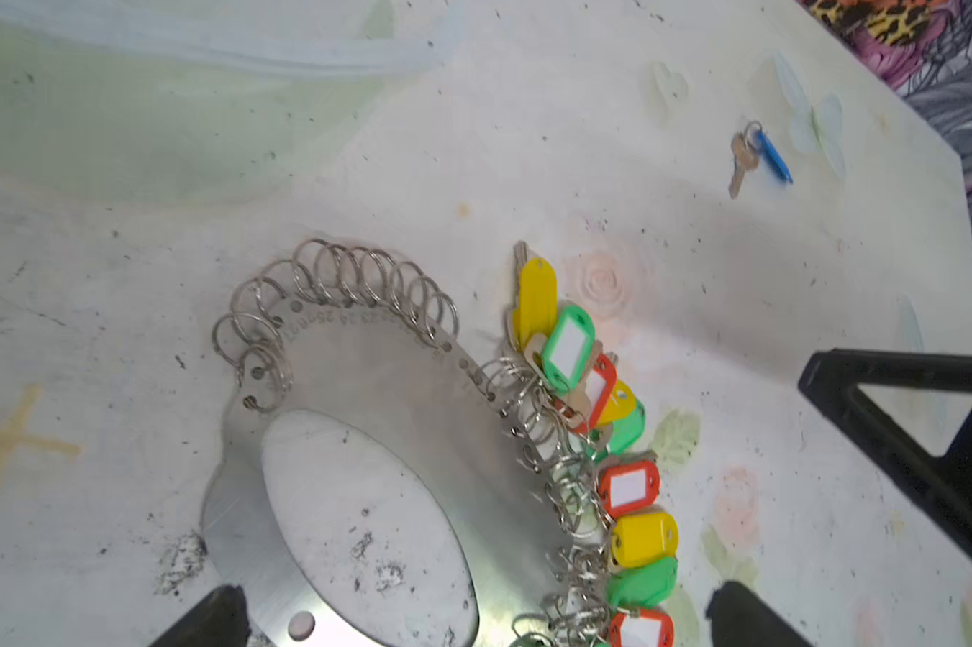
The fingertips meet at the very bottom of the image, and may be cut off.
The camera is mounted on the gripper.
1. Tell me the horizontal and vertical moves to align the end effector with the yellow cross near (x=6, y=436). Tell me briefly.
Roughly 13.6 cm to the left and 0.0 cm up.
2. Is the green tag near (x=639, y=589) sitting left or right of the fingertips? Tell me briefly.
right
3. How far forward of the tool tip is the green tag near (x=639, y=589), along the tool axis? Tell me briefly.
About 9.8 cm, forward only.
4. Distance the end effector must still advance to draw level with the yellow cross near (x=6, y=436)? Tell me briefly.
Looks like 5.4 cm.
